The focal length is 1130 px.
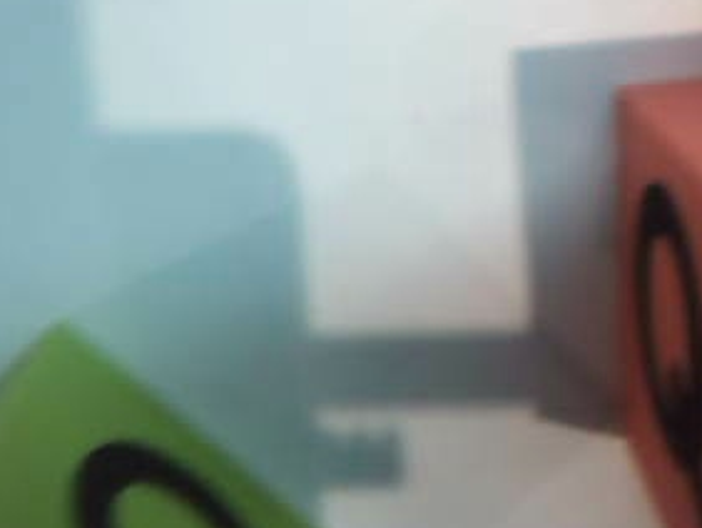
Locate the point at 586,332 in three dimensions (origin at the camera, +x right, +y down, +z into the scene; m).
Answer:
(0.032, 0.009, 0.155)

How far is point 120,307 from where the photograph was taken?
15.5 cm

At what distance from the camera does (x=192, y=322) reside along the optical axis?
6.12 inches

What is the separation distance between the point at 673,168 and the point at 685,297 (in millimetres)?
14

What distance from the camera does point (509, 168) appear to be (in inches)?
5.80

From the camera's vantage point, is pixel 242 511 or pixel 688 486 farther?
pixel 242 511

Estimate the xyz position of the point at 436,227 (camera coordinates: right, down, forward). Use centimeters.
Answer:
(1.1, -0.5, 15.0)

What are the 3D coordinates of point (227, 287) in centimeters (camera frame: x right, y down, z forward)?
(-1.6, 0.3, 15.4)

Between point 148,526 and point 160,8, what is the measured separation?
0.062 m

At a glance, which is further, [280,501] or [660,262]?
[280,501]

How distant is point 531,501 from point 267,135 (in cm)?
6.5

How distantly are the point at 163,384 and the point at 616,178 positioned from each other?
0.067 m

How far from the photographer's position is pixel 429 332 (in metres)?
0.156

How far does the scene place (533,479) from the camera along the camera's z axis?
164 mm

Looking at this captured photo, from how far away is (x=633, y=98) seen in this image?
137 mm

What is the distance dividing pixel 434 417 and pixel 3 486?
6.1cm

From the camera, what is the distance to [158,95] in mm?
144

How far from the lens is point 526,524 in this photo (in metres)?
0.166

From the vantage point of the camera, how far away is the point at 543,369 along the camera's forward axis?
0.517 feet

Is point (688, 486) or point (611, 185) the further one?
point (611, 185)

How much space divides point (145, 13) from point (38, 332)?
0.151 ft
